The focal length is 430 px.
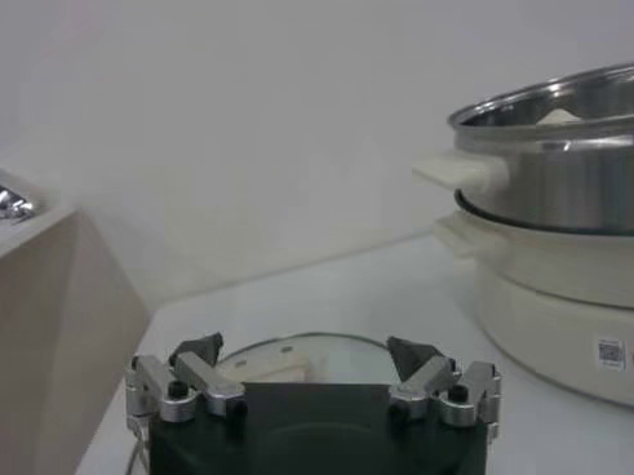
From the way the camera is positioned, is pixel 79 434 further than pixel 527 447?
Yes

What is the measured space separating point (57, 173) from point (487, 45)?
26.40 inches

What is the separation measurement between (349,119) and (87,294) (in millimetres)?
523

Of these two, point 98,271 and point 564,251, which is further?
point 98,271

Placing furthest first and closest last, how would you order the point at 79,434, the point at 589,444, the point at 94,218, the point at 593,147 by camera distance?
the point at 79,434 > the point at 94,218 > the point at 589,444 > the point at 593,147

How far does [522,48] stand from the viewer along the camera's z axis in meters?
0.633

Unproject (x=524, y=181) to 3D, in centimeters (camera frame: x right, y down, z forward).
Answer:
(14.4, -3.9, 30.5)

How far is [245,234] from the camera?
69.0cm

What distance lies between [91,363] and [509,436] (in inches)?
27.51

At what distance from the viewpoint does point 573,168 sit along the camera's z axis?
0.908 ft

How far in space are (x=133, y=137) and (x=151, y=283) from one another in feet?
0.796

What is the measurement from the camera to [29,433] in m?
0.776

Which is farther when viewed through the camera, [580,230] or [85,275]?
[85,275]

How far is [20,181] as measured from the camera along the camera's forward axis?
60.8cm

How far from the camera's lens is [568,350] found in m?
0.334

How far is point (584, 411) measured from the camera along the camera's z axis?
0.335 metres

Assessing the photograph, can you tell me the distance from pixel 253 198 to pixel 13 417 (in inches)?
24.82

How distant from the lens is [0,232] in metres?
0.518

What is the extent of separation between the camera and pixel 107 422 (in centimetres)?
44.5

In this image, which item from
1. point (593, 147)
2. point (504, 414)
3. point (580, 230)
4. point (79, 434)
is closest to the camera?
point (593, 147)

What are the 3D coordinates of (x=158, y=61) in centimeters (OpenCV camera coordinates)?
(-22.8, -25.2, 59.2)

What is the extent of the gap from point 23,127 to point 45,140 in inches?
1.37

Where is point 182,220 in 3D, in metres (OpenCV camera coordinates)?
(-0.218, -0.028, 0.673)
